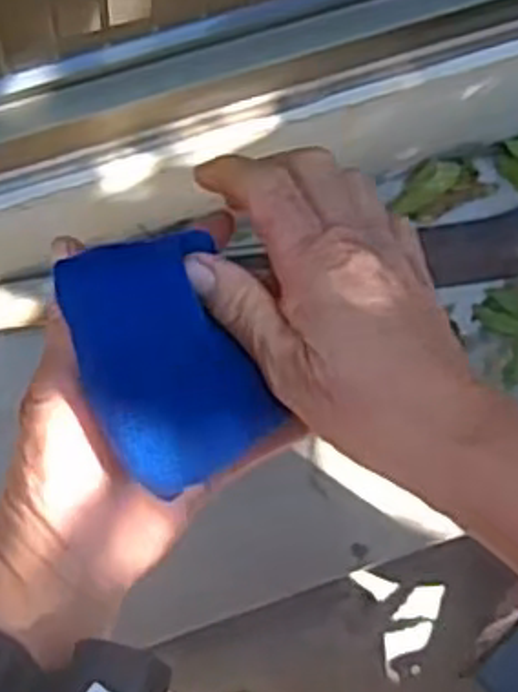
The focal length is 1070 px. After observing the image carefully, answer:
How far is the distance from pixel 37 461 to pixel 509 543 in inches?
6.93

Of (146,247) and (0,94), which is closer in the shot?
(146,247)

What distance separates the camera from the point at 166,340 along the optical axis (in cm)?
41.3

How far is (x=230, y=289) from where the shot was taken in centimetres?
41.4

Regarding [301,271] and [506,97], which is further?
[506,97]

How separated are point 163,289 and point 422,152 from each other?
41.8 cm

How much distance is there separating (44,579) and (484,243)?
0.51 meters

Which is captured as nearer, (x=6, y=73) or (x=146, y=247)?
(x=146, y=247)

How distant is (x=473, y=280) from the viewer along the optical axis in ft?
2.68

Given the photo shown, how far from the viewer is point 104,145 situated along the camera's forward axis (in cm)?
63.8

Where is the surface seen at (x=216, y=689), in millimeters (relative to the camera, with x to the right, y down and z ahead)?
(-34, 270, 850)

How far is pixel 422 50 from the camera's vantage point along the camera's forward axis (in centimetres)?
67.0

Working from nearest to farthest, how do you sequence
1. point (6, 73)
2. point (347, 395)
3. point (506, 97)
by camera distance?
1. point (347, 395)
2. point (6, 73)
3. point (506, 97)

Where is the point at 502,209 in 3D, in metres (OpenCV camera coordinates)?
(0.180, -0.102, 0.819)

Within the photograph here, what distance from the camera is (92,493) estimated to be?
419 mm

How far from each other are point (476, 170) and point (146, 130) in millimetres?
288

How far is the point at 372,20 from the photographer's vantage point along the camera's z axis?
2.105 ft

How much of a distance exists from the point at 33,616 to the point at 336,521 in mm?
382

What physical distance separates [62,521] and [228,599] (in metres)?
0.36

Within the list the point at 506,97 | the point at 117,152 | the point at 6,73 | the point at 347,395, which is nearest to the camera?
the point at 347,395

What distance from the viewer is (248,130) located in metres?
0.66

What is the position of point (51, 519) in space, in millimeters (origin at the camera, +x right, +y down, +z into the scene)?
(-80, 67, 410)

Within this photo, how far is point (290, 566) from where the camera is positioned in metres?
0.76
